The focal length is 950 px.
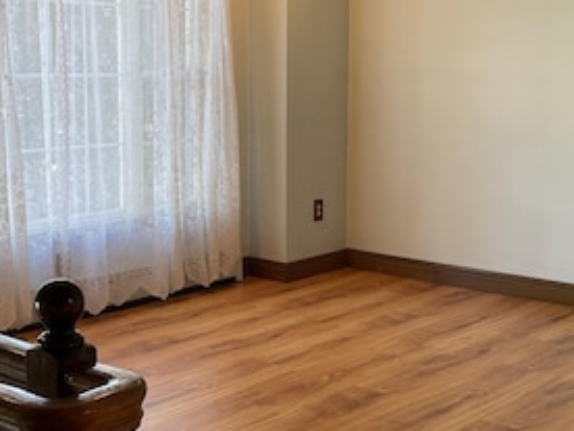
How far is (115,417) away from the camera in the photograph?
45.2 inches

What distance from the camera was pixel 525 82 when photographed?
5.15 m

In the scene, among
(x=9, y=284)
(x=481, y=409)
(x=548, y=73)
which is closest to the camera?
(x=481, y=409)

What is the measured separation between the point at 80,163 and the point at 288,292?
144 cm

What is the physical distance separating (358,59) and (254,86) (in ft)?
2.32

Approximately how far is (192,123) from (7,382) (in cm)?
397

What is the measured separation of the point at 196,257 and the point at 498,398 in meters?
2.12

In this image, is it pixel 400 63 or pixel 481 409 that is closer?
pixel 481 409

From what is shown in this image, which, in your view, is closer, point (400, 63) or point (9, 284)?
point (9, 284)

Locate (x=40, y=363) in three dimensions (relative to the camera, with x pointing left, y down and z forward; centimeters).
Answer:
(31, 19, 119)

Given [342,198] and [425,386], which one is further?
[342,198]

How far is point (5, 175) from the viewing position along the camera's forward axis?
424cm

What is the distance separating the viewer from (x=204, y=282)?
5364mm

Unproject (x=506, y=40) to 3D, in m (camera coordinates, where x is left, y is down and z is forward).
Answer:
(-1.18, -0.95, 5.19)

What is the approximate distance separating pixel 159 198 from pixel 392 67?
1639 mm

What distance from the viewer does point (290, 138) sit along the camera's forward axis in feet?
18.1

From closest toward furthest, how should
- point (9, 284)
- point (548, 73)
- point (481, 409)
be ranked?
point (481, 409) → point (9, 284) → point (548, 73)

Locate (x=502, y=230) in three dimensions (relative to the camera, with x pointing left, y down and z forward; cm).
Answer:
(-119, 8, 533)

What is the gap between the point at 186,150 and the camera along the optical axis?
203 inches

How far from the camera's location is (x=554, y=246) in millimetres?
5152

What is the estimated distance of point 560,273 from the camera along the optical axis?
203 inches

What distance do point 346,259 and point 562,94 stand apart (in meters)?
1.70

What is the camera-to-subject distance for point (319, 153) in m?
5.72
